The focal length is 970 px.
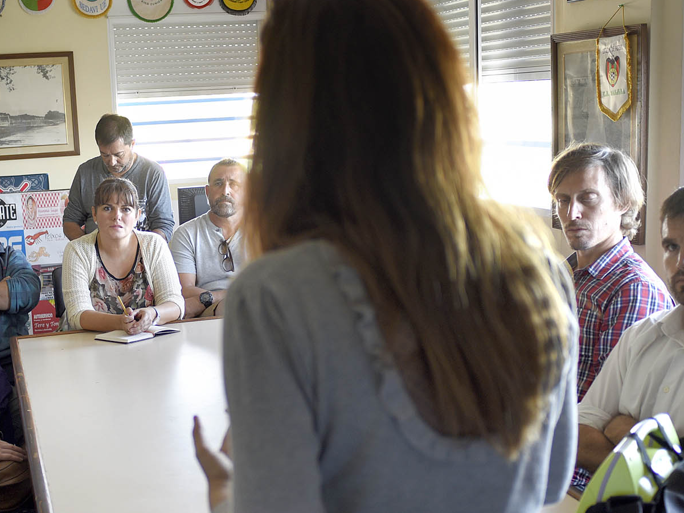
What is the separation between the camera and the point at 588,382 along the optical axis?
2.70 m

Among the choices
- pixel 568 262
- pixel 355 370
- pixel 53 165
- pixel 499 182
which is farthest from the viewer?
pixel 53 165

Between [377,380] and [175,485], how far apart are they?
3.95 ft

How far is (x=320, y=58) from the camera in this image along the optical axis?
0.89 metres

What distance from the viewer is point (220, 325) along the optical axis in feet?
12.1

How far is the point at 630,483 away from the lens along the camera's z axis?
4.45ft

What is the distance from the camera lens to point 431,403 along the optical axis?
0.87 metres

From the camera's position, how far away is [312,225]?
2.94 feet

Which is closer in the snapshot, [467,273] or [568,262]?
[467,273]

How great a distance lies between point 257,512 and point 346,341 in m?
0.17

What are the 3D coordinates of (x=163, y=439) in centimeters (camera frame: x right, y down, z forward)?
(-42, 44, 225)

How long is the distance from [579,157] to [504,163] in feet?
6.48

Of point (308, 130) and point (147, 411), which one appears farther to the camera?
point (147, 411)

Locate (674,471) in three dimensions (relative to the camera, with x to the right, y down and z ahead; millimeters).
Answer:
(458, 302, 1407)

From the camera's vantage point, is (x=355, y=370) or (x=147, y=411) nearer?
(x=355, y=370)

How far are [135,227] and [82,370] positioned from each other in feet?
3.59

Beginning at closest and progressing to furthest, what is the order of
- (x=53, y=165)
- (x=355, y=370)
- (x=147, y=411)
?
(x=355, y=370) < (x=147, y=411) < (x=53, y=165)

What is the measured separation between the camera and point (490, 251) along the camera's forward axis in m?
0.91

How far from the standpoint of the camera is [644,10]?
3.61 metres

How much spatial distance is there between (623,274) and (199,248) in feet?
6.68

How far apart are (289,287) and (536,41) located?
376 centimetres

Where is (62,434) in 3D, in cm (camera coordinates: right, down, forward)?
(-69, 44, 233)

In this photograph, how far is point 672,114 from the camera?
11.6 feet
